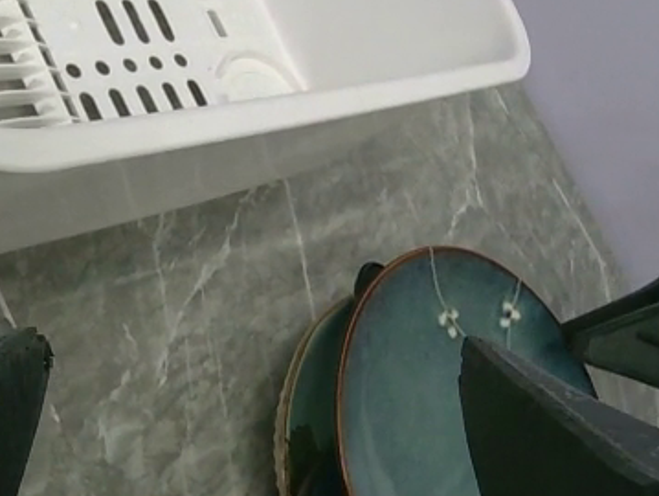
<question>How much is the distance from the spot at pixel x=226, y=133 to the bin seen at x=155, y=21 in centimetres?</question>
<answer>23.5</answer>
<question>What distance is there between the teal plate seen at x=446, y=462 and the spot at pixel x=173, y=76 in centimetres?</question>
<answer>26.7</answer>
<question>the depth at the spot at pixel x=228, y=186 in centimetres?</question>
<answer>38.7</answer>
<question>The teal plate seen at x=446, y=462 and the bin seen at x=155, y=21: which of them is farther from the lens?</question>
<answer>bin</answer>
